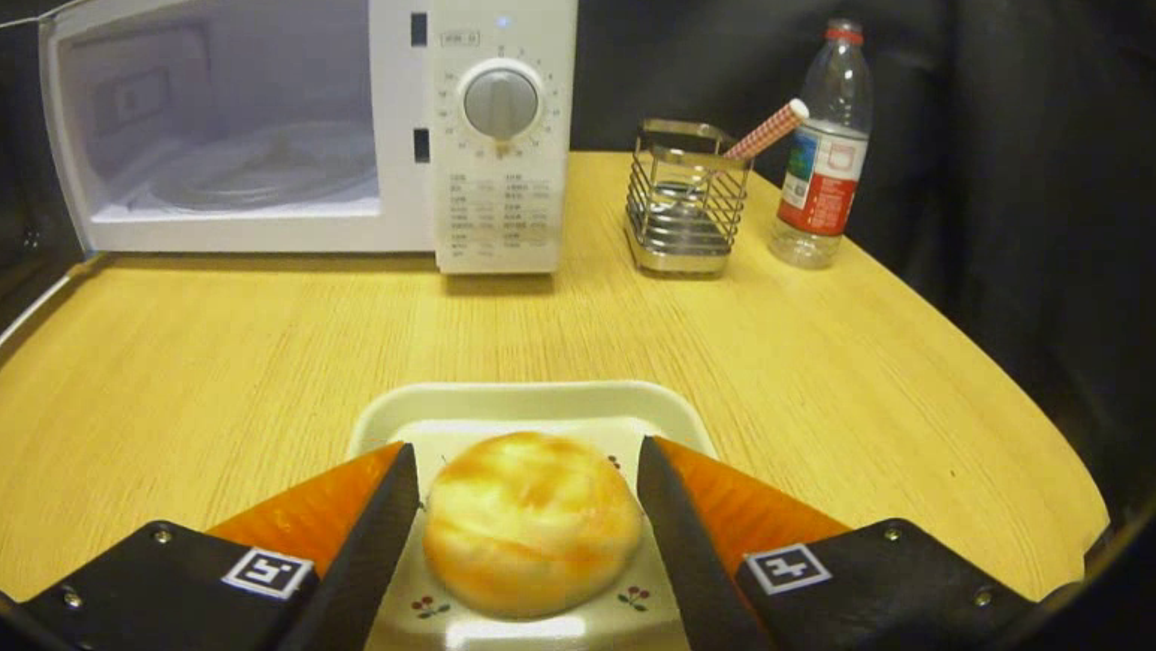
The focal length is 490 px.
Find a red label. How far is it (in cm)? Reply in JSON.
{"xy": [826, 148], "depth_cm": 30.1}
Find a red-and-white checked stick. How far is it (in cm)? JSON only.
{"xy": [766, 130], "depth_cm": 26.6}
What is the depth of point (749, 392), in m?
0.228
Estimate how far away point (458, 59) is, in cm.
22.7
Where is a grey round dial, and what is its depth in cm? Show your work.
Location: (501, 102)
Endpoints: (462, 104), (539, 104)
Span in the image = 539 − 462 = 77 px
True span ≈ 4.0 cm
Distance from the camera = focal length × true span ÷ span in the image = 490 × 4.0 ÷ 77 = 25.5 cm
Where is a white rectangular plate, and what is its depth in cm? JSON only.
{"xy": [525, 410], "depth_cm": 21.0}
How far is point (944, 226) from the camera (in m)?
0.511
